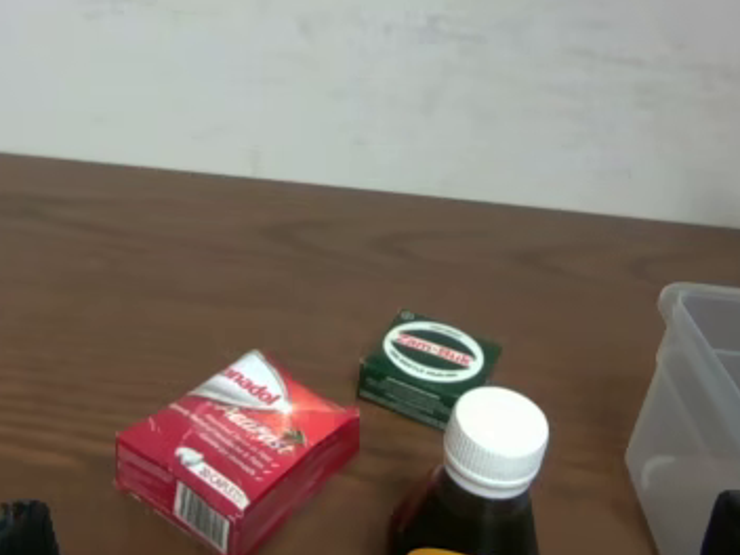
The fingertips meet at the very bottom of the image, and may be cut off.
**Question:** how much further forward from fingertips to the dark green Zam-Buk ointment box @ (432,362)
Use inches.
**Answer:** 9.6 in

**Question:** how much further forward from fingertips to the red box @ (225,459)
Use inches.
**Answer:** 5.9 in

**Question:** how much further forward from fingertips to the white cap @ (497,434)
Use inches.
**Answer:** 3.7 in

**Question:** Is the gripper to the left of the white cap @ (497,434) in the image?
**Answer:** yes

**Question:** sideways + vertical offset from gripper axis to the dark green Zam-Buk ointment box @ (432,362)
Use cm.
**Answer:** right by 3.6 cm and down by 12.6 cm

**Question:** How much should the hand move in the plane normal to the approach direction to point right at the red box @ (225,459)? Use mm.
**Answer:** left by 57 mm and down by 114 mm

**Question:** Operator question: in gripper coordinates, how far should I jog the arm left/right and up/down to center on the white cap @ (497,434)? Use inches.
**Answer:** right by 1.6 in and down by 2.2 in

